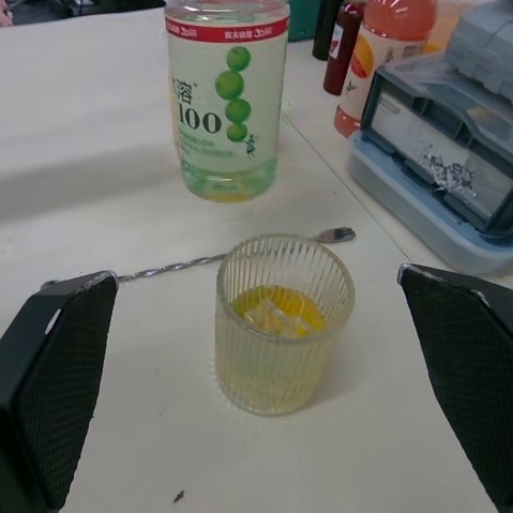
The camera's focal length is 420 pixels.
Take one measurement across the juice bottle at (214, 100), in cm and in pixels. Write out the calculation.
Real size: about 8.8 cm
Edges: (172, 100), (281, 100)
Apparent size = 281 - 172 = 109 px
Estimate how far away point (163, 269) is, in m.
0.327
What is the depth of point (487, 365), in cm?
7.0
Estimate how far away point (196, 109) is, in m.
0.324
